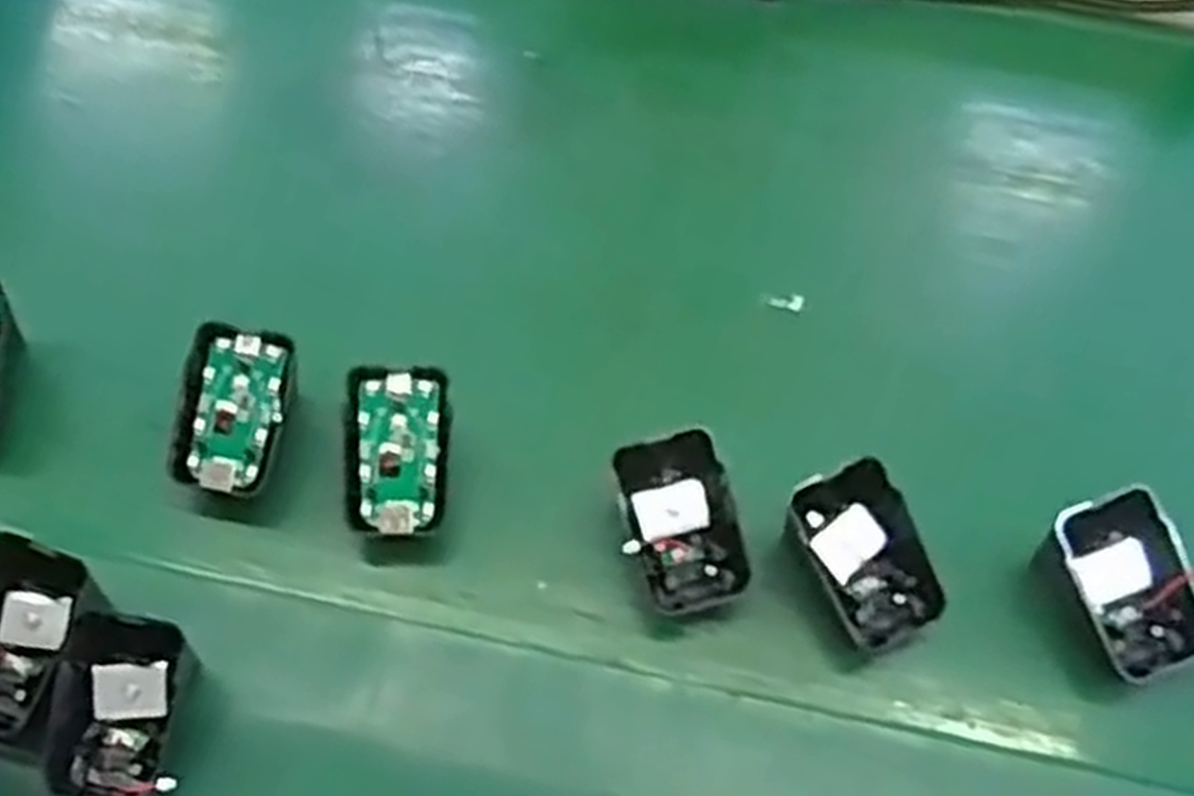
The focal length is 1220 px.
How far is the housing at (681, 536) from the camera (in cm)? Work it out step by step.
Endpoints: (657, 438), (702, 616)
Actual span ≈ 7.3 cm
Apparent span = sqrt((702 - 657)^2 + (616 - 438)^2) = 184 px
Depth = focal length * actual span / apparent span = 1220 * 7.3 / 184 = 48.4 cm
